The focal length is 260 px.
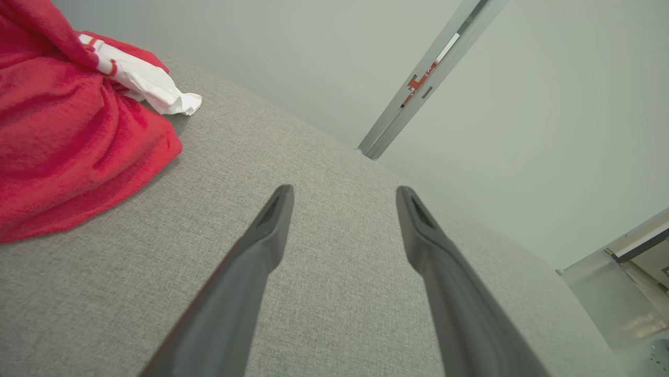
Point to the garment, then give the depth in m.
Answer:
(68, 136), 0.148 m

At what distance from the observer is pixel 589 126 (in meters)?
0.686

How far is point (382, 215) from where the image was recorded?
34.6cm

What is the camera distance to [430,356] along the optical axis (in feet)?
0.756

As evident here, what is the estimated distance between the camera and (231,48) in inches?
25.55

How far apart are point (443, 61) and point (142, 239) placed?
0.698 meters

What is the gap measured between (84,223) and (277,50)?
1.963 feet

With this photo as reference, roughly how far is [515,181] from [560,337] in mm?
549

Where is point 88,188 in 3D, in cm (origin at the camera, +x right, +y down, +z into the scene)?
(-15.5, 0.5, 15.5)

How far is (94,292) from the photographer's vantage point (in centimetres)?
14.6

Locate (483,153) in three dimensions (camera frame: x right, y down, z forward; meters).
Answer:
(0.448, -0.082, 0.760)

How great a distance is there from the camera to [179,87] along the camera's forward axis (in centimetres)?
32.3

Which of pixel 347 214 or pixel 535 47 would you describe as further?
pixel 535 47

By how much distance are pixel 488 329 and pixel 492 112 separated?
781 millimetres

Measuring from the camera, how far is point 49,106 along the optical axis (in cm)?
14.3

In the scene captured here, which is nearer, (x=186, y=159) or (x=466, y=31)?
(x=186, y=159)

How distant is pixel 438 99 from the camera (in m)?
0.682

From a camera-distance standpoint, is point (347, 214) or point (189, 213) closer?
point (189, 213)
